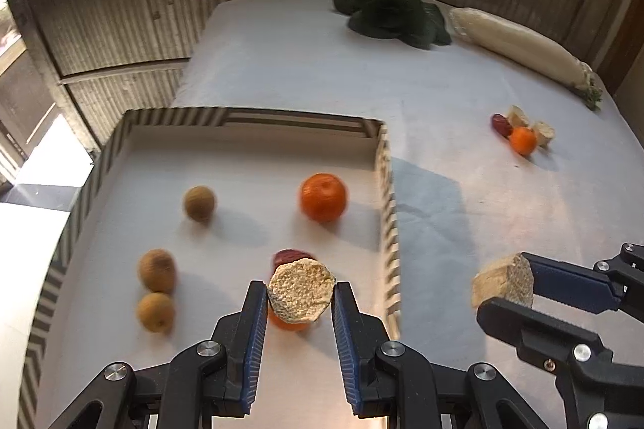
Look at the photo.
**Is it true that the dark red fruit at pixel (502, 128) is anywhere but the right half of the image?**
no

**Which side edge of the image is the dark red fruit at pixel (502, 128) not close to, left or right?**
left

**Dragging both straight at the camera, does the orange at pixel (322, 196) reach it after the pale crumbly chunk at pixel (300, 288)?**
yes

